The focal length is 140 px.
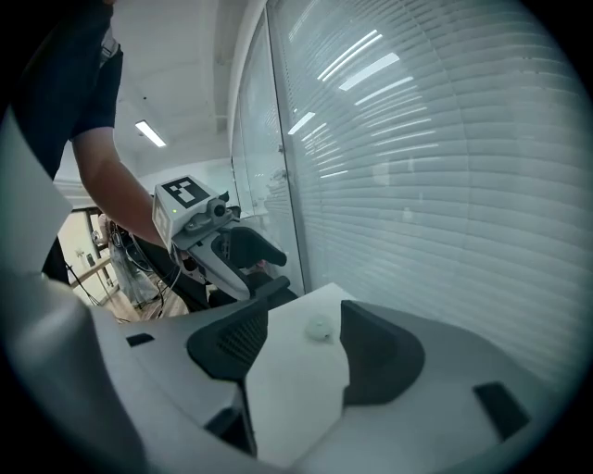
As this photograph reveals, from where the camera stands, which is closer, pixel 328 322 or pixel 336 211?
pixel 328 322

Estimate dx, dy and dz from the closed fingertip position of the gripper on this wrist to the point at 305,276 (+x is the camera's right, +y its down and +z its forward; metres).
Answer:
(0.034, 0.151, 0.524)

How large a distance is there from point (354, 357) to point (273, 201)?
2.538ft

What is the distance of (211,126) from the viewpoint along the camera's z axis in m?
2.892

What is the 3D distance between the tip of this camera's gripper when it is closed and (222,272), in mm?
85

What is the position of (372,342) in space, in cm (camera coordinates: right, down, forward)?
(3.6, 5.5, 5.4)

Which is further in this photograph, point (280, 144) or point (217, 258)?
point (280, 144)

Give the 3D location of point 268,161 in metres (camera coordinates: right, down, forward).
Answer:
(-0.175, -0.398, 0.726)

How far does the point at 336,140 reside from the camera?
30.3 centimetres

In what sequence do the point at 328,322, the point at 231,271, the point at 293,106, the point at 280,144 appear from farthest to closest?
the point at 280,144
the point at 293,106
the point at 328,322
the point at 231,271

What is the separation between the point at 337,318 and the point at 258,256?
19.3 centimetres

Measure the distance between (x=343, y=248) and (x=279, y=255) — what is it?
0.233 m

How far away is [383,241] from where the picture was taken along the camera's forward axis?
0.871 ft

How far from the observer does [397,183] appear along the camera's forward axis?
21.2 centimetres

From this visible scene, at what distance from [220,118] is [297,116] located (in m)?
4.044

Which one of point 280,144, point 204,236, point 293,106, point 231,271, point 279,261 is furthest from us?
point 280,144

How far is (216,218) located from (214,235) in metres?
0.028

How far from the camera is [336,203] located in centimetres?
36.6

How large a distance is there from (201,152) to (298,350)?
4.813 metres

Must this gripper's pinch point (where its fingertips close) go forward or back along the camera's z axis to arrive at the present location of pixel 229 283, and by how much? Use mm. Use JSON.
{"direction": "forward", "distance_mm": 28}

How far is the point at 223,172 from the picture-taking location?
3.553 m

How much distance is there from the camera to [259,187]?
1.012 meters

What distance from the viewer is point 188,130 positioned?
8.466 feet

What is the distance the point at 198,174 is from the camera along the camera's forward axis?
10.709ft

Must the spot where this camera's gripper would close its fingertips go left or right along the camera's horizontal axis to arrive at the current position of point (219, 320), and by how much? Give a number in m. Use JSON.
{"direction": "left", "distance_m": 0.032}

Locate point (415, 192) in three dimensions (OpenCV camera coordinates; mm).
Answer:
(191, -66, 186)

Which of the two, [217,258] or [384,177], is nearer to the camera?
[217,258]
